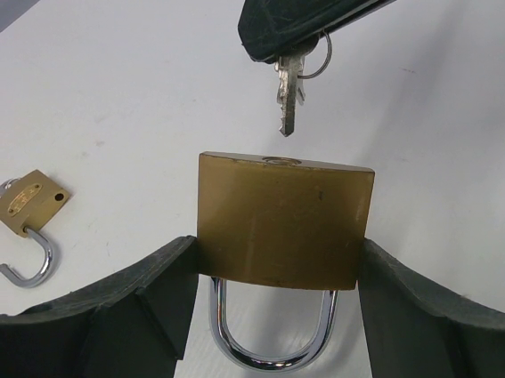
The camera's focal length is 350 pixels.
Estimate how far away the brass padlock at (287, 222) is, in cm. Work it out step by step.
Physical size ≈ 6.4 cm
Edge pixels: (198, 213), (365, 231)
Size in the image = √((365 − 198)² + (231 − 213)²) = 168 px
Distance from the camera = focal length × physical size ÷ size in the image = 350 × 6.4 ÷ 168 = 13.3 cm
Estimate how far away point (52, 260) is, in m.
0.261
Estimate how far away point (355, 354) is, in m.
0.200
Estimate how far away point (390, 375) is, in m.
0.095
